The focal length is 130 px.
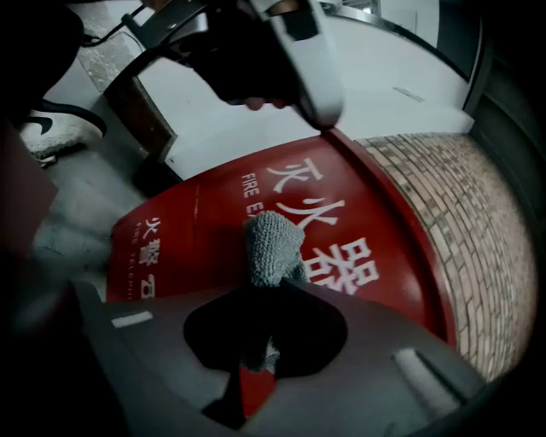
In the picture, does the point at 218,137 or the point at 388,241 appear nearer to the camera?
the point at 388,241

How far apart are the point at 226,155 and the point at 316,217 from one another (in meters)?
0.397

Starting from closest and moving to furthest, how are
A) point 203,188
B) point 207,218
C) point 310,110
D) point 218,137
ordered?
point 310,110, point 207,218, point 203,188, point 218,137

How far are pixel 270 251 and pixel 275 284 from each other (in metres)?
0.026

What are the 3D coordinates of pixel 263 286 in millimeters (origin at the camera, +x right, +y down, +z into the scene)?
(-6, 54, 91)

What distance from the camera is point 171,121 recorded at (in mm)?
373

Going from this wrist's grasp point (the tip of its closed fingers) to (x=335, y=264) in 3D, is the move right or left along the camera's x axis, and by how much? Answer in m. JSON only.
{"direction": "right", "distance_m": 0.064}

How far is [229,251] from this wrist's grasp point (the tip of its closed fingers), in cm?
4.5

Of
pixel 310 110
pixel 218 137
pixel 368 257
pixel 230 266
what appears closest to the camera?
pixel 310 110

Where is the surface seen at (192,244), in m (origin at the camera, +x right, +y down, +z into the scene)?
(-0.097, 0.037, 0.144)

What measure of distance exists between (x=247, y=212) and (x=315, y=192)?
0.260ft

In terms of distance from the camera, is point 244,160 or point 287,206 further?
point 244,160

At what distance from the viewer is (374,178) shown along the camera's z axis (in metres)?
0.124

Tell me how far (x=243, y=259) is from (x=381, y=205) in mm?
156

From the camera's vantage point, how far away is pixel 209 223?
0.152m

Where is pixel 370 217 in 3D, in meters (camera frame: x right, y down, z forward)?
(0.101, 0.003, 0.113)

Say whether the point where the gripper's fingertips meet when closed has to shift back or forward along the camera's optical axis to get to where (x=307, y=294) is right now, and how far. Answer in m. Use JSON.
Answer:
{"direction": "back", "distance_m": 0.035}

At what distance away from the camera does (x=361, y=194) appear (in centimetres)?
12.6

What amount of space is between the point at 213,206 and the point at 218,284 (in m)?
0.096

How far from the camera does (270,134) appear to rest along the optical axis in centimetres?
38.2

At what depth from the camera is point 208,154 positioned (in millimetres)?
383

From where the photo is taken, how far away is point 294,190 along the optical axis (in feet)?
0.479

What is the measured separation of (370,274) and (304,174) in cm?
12.9

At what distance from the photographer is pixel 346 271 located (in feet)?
0.318

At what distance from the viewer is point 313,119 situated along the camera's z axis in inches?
2.82

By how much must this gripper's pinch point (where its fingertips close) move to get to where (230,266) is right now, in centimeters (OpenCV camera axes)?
(-3.3, -0.1, 1.6)

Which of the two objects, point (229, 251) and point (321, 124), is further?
point (229, 251)
